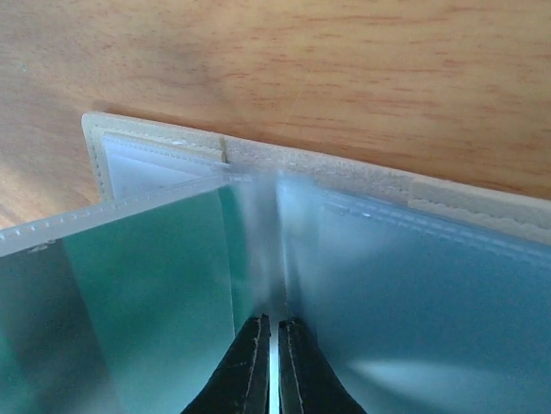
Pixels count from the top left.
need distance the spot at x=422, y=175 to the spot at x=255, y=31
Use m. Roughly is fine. Approximately 0.04 m
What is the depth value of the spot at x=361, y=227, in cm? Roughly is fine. Approximately 7 cm
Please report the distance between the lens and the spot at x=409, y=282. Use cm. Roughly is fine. Approximately 7 cm
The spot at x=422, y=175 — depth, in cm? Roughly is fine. Approximately 6 cm
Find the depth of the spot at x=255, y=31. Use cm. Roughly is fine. Approximately 7 cm
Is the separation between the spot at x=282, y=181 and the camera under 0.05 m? No
